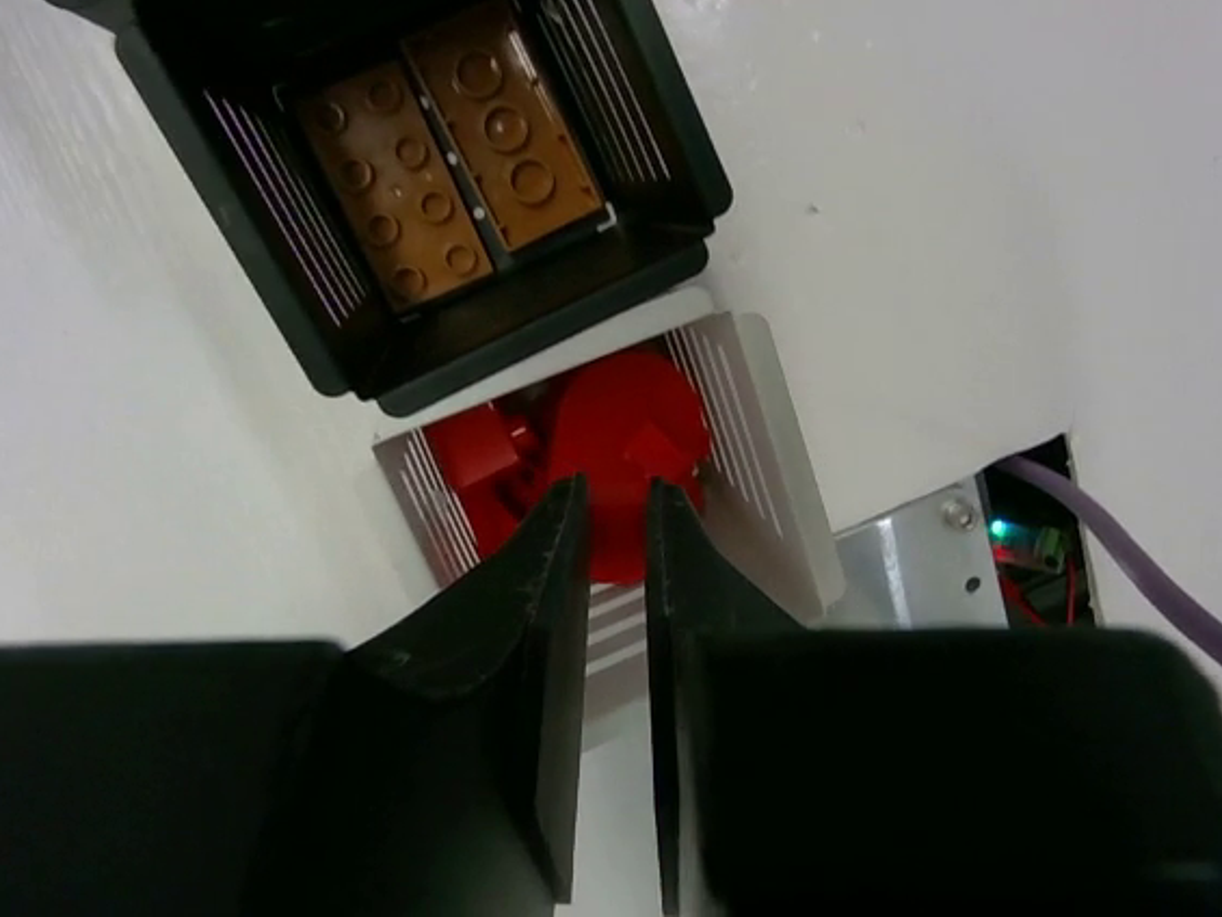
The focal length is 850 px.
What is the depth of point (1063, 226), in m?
0.288
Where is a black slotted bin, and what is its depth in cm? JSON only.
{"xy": [301, 3], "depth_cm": 16.8}
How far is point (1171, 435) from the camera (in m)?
0.318
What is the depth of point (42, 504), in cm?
24.2
